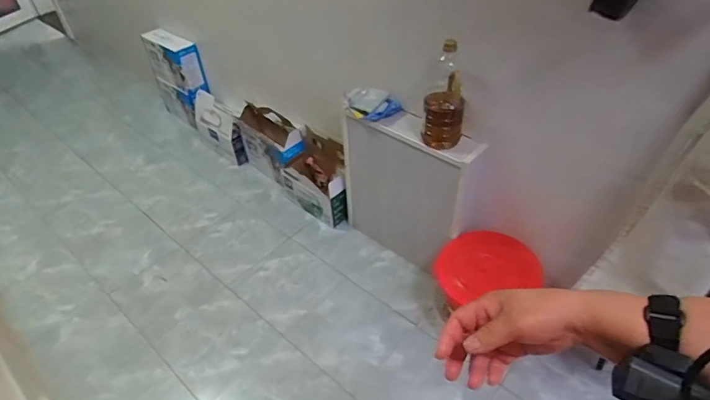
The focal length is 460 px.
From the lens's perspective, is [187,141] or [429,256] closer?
[429,256]

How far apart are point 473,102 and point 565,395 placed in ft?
2.762

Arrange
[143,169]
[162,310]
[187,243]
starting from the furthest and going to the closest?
[143,169]
[187,243]
[162,310]

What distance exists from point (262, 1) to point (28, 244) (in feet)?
4.286

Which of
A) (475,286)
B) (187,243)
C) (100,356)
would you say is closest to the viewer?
(475,286)

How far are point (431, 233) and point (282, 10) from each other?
3.320 feet

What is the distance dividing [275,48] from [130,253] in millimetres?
1003

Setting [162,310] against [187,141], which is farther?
[187,141]

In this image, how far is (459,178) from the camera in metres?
1.260

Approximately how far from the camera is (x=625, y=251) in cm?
98.9

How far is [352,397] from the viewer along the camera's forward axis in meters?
1.316

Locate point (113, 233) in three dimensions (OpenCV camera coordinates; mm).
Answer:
(-978, 135, 1873)

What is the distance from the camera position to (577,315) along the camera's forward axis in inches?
16.14

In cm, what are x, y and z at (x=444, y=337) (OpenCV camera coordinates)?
(8.7, 13.4, 45.0)

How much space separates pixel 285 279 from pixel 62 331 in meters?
0.721

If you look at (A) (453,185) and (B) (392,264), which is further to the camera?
(B) (392,264)

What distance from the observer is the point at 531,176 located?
1154 millimetres

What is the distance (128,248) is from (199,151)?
0.562 meters

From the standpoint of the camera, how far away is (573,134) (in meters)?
1.026

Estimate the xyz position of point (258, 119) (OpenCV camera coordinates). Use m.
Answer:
(-0.397, -0.331, 1.902)

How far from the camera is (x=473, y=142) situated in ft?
4.129

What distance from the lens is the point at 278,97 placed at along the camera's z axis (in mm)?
2091

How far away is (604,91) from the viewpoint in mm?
948
